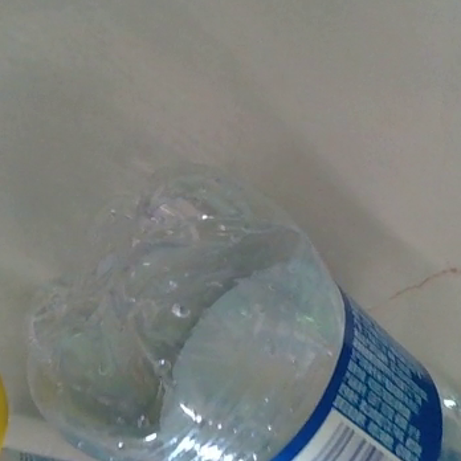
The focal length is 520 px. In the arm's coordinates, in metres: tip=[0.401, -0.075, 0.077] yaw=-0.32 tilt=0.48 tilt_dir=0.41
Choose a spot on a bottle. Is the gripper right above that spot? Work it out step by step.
Bottle: pixel (205, 358)
Where the gripper would land: (225, 370)
Offset right in the picture ≈ -0.003 m
Offset up in the picture ≈ 0.001 m
Picture right, in the arm's axes = (cos(yaw), sin(yaw)) = (cos(-0.32), sin(-0.32)) = (0.949, -0.315)
Picture up, in the arm's axes = (-sin(yaw), cos(yaw)) = (0.315, 0.949)
Move = offset right · picture right + offset up · picture up = -0.003 · (0.949, -0.315) + 0.001 · (0.315, 0.949) = (-0.003, 0.002) m
New position = tip + move = (0.401, -0.075) + (-0.003, 0.002) = (0.398, -0.073) m
Distance to move = √((-0.003)² + 0.002²) = 0.004 m
Lined up (within 0.02 m)? 0.004 < 0.02, so yes
